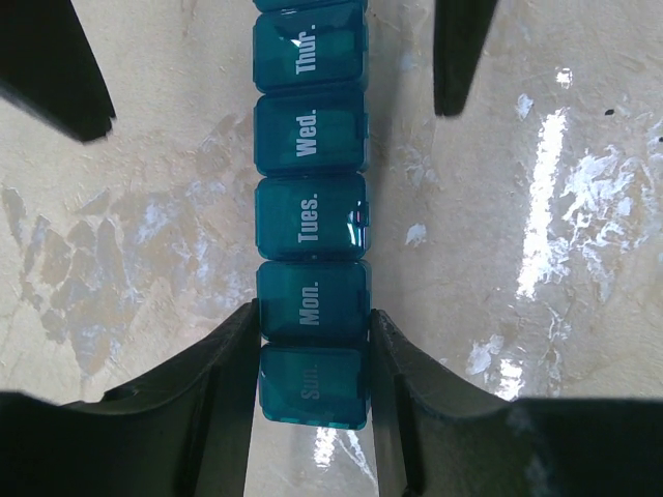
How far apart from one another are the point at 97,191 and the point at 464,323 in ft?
0.644

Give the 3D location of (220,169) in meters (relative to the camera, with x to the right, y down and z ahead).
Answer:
(-0.058, -0.040, 0.197)

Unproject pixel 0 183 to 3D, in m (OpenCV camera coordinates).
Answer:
(-0.191, -0.039, 0.226)

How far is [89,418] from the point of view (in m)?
0.045

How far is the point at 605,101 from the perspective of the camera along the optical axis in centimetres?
16.2

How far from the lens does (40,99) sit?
8.9 centimetres

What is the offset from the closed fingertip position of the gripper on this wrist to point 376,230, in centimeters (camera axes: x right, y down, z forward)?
(2.5, -3.4, 3.3)

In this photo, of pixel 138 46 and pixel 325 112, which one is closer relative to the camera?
pixel 325 112

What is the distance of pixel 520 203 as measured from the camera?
0.168 m

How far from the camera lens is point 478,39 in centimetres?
6.4

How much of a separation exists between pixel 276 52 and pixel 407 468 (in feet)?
0.425

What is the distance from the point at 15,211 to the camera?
224mm

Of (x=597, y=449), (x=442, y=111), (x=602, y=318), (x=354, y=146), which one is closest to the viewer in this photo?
(x=597, y=449)

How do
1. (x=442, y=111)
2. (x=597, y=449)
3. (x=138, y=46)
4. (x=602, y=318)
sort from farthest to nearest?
(x=138, y=46) → (x=602, y=318) → (x=442, y=111) → (x=597, y=449)

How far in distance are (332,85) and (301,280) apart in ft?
0.216

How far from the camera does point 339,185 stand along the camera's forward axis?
0.132m

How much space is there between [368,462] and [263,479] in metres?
0.052

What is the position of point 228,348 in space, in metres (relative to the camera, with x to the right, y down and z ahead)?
(-0.028, 0.025, 0.102)

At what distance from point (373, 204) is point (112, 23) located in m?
0.171

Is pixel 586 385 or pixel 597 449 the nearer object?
pixel 597 449

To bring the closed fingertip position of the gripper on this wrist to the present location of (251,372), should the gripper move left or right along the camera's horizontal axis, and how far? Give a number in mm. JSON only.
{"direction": "left", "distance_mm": 19}

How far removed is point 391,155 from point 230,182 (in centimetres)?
7.8

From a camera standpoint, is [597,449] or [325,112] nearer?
[597,449]

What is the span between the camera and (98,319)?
0.695 feet

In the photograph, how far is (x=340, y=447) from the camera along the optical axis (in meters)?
0.184

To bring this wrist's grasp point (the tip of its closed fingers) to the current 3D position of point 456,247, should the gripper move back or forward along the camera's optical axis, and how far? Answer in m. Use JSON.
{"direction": "forward", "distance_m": 0.026}

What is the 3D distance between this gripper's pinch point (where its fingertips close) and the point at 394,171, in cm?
7.5
